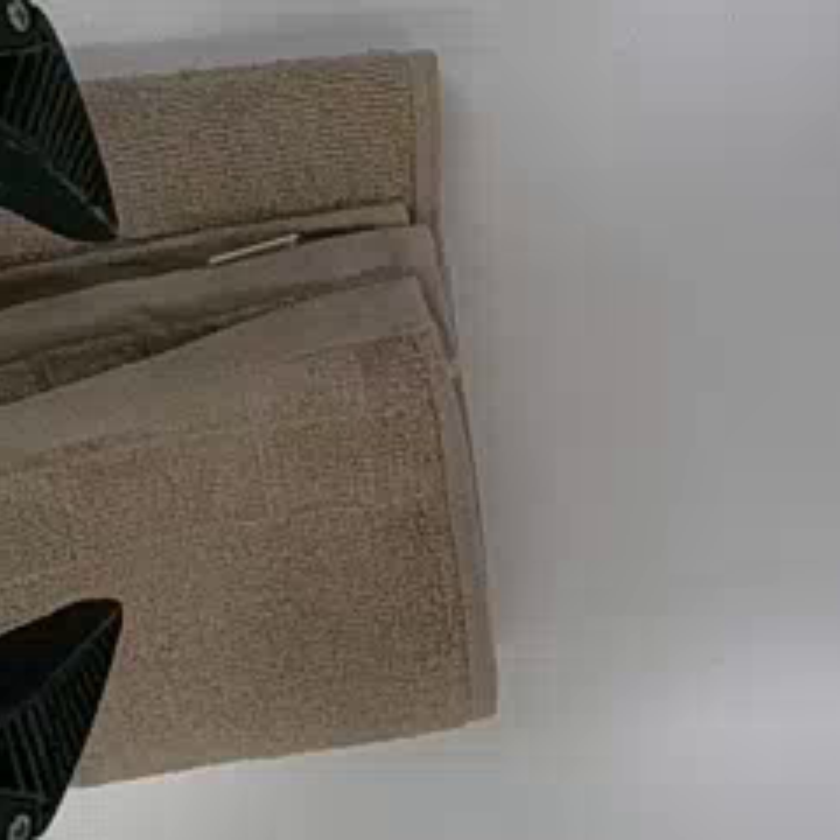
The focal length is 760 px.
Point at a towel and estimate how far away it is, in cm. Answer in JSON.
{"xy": [162, 404], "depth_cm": 22.0}
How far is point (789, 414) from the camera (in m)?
0.282
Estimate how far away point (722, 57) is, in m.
0.253
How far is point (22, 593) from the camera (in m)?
0.230
